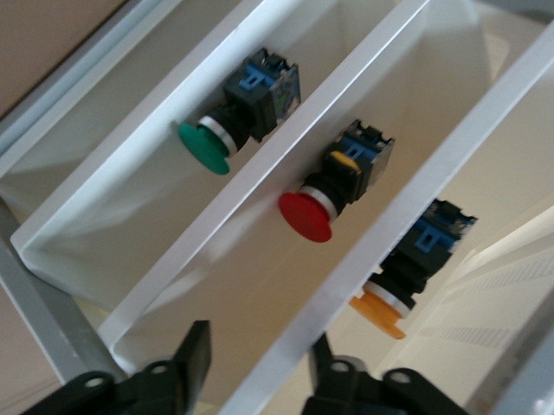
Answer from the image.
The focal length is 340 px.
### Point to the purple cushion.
I'd need a view that shows the purple cushion, and this one doesn't.

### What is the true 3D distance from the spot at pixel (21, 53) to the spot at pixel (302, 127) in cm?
The straight-line distance between the spot at pixel (21, 53) and the spot at pixel (302, 127) is 17.1cm.

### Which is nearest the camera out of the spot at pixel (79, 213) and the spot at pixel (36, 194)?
Between the spot at pixel (36, 194) and the spot at pixel (79, 213), the nearer to the camera turns out to be the spot at pixel (79, 213).

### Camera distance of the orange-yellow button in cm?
The orange-yellow button has a depth from the camera of 19.9cm.

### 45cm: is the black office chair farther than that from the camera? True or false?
I'd need a view that shows the black office chair, and this one doesn't.

